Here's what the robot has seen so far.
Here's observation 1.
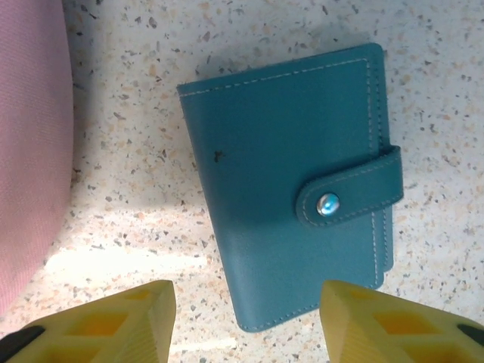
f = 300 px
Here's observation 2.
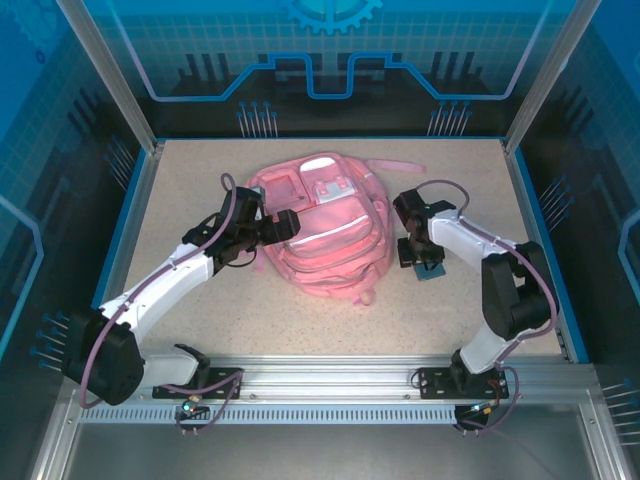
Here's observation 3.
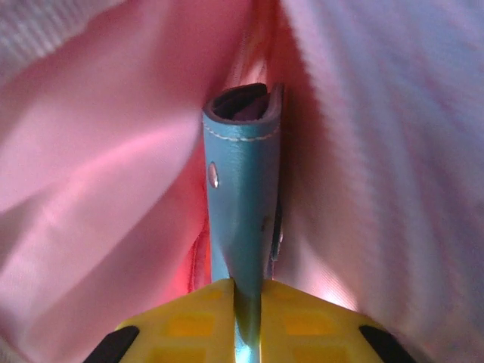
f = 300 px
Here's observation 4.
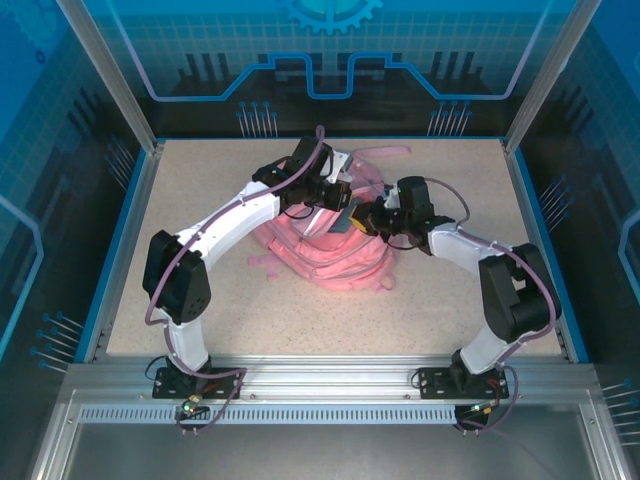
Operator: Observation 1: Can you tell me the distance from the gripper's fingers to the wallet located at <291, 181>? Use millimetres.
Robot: 44 mm.
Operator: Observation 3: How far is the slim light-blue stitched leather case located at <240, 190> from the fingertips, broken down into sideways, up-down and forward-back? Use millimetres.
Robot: Left by 2 mm, then up by 39 mm, then back by 4 mm.
